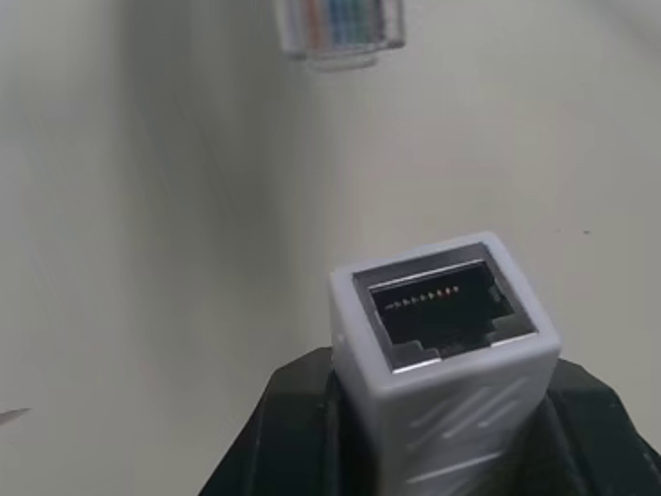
The distance separating the white coupler located at 445,376 and point 545,409 is roughly 1.5 cm.
The distance from the camera to point 400,129 is 15.1 cm.
The camera is separated from point 219,418 by 10.3 cm.
The picture puts point 386,452 at a depth of 7.3 cm.
The white coupler located at 445,376 is at a depth of 6.7 cm.
Going straight from point 240,486 to point 242,176 covers 8.3 cm.
The camera is separated from point 242,176 by 14.0 cm.
Point 371,419 has a depth from the camera of 7.0 cm.
